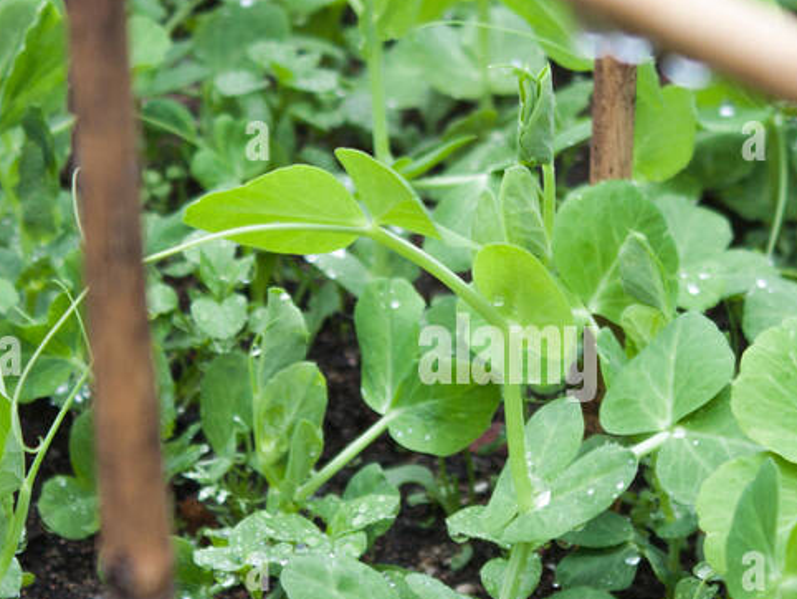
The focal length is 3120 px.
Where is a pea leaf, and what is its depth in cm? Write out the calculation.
Location: (283, 214)
Endpoints: (182, 210), (371, 219)
Span in the image = √((371 − 182)² + (219 − 210)²) = 189 px
Real span ≈ 5.4 cm
Depth = focal length × real span ÷ span in the image = 3120 × 5.4 ÷ 189 = 89.1 cm
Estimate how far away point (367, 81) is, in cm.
116.4
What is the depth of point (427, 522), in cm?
100.6
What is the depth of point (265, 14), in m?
1.16
